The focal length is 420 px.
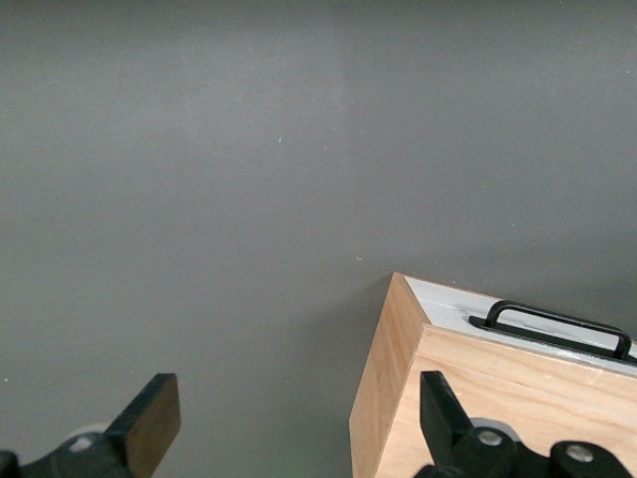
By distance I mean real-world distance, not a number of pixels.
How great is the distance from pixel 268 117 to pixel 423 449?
0.459 meters

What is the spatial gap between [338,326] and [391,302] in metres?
0.100

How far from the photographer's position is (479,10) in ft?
1.799

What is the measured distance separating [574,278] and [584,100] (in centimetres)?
25.6

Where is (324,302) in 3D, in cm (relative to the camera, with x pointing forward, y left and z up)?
(63.2, -1.0, -9.7)

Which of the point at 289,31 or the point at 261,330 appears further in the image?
the point at 261,330

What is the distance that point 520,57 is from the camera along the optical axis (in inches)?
21.95

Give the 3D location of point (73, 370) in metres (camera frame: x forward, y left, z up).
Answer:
(0.667, 0.394, -0.211)

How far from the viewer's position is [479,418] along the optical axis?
1.302ft

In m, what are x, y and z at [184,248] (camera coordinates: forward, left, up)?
(0.623, 0.200, -0.014)

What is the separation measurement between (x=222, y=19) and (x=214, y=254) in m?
0.326

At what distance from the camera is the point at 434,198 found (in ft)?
1.958

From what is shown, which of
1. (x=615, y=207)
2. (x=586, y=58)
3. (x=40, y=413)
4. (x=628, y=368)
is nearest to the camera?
(x=628, y=368)

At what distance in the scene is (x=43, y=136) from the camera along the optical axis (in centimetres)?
59.9

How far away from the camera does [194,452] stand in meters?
0.689

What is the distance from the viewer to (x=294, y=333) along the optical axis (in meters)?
0.643

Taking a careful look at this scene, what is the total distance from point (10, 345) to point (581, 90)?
93.8cm

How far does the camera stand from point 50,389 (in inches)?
26.58

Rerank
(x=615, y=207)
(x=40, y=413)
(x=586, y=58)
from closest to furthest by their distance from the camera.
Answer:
1. (x=586, y=58)
2. (x=615, y=207)
3. (x=40, y=413)

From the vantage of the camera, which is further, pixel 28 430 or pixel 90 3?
pixel 28 430

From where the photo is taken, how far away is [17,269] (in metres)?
0.638

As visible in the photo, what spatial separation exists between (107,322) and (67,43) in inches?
15.96

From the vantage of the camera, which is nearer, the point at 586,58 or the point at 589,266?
the point at 586,58
